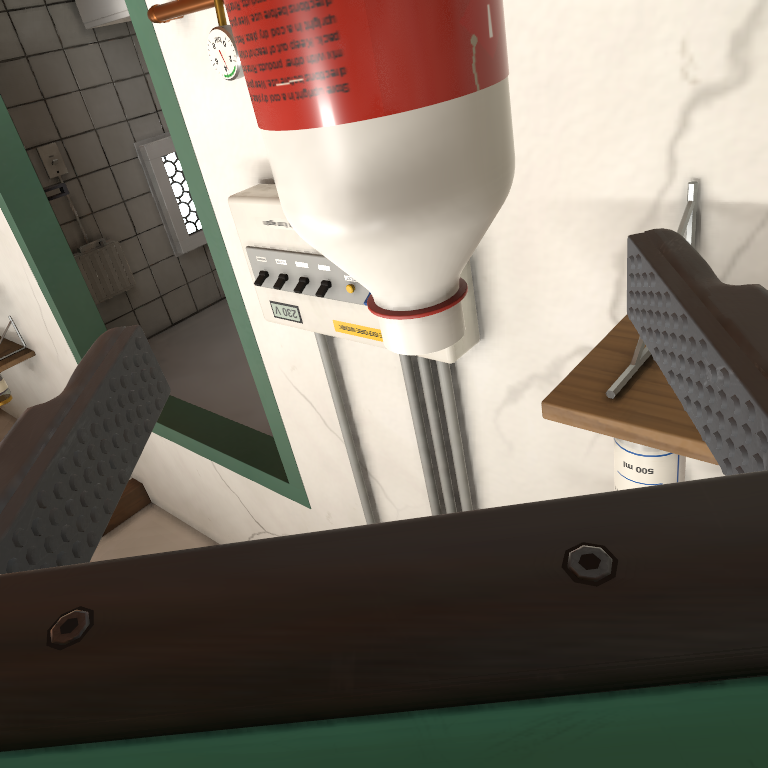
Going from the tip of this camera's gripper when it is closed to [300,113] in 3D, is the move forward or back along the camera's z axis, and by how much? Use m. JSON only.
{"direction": "forward", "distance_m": 0.028}

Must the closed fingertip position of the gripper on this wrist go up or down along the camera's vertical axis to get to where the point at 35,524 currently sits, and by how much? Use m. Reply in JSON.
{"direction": "down", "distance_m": 0.038}

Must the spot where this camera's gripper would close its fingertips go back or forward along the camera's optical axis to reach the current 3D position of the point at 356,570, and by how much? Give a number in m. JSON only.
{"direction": "back", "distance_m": 0.089}

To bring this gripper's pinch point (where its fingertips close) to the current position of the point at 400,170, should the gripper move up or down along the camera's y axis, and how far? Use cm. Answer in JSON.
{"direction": "up", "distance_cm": 4.4}

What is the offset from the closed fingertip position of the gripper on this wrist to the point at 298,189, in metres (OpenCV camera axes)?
(-0.025, -0.043, 0.044)

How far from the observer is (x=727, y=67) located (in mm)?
617

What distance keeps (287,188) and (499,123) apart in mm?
66

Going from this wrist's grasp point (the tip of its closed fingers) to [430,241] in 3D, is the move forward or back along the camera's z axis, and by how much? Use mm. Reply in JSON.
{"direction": "forward", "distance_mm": 46}

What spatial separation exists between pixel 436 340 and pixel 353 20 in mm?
108

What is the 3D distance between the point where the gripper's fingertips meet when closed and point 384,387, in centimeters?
107.0

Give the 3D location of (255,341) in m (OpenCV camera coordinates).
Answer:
(-0.284, -0.094, 1.443)

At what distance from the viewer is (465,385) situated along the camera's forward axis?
107.5cm

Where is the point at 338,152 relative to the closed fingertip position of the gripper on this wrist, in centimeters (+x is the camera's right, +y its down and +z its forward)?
(-1.2, -4.9, 3.0)

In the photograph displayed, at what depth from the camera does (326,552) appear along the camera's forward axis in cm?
6.6

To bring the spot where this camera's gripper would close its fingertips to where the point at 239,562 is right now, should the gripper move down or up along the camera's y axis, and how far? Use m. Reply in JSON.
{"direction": "down", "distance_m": 0.034}

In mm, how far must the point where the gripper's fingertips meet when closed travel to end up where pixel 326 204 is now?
57

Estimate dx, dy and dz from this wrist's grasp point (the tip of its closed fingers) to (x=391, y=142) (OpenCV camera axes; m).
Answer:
(0.003, -0.051, 0.026)

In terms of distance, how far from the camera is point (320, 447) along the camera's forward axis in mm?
1496

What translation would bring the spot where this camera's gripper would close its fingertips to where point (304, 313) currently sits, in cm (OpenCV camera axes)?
(-13.7, -10.7, 97.7)

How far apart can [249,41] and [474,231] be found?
84mm
